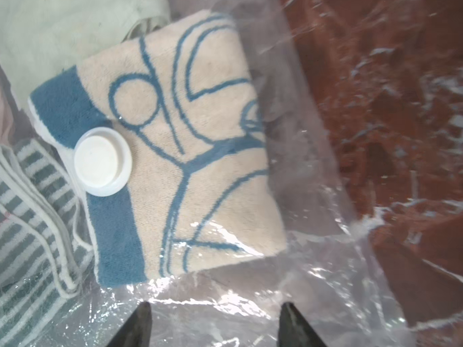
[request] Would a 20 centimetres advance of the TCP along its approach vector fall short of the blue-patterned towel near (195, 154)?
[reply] no
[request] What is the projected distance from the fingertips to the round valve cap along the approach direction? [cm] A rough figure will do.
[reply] about 8 centimetres
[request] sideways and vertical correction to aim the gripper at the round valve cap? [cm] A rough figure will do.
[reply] left by 8 centimetres, then up by 3 centimetres
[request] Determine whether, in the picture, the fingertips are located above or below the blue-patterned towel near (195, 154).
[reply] below
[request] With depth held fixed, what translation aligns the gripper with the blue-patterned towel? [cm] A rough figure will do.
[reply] left by 2 centimetres, then up by 3 centimetres
